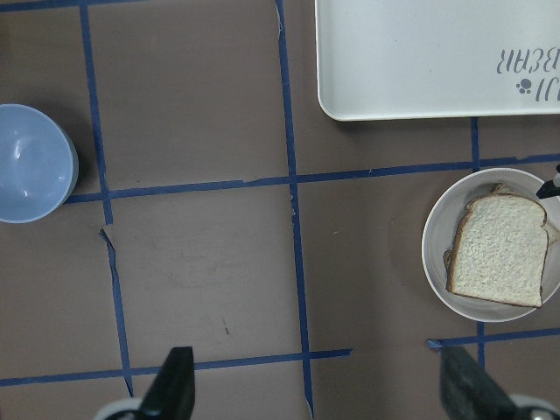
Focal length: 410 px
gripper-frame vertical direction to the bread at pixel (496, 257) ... down
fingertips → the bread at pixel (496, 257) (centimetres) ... 42.8
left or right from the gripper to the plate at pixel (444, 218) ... right
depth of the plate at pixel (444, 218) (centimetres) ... 52.8
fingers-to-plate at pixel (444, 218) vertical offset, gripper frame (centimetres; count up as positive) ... 0.7
